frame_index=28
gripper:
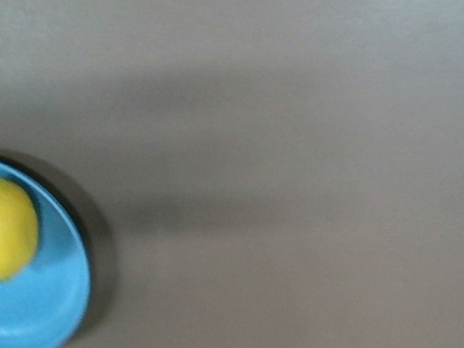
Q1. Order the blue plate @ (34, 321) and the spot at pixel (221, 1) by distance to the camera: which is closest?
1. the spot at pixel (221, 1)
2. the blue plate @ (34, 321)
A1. 1

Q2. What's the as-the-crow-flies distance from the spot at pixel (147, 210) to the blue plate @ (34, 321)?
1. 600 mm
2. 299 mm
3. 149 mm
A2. 3

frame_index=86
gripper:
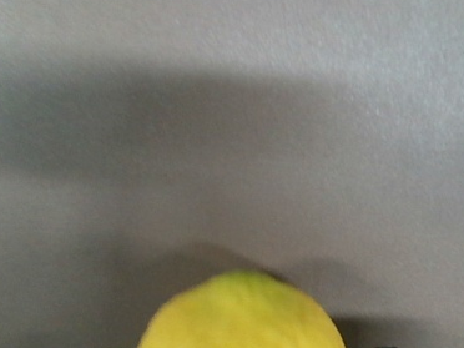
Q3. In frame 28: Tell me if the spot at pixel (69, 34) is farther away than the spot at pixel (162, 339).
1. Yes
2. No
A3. 2

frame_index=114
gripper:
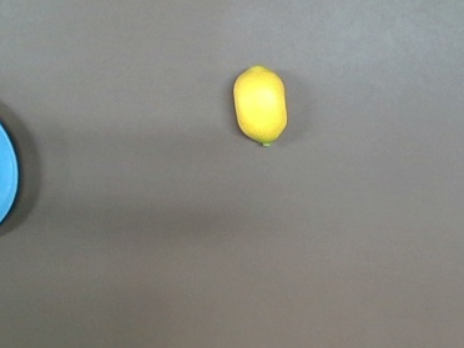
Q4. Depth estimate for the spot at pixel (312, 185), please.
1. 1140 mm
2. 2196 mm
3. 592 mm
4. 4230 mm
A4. 3

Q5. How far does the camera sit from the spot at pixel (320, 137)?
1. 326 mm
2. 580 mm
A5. 2

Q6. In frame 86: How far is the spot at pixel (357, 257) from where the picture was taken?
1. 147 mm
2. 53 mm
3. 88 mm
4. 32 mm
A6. 1

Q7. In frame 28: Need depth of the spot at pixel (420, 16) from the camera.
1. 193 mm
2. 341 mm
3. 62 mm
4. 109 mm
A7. 2

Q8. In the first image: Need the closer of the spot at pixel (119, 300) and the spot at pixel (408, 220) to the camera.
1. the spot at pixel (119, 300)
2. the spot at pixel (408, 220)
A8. 2

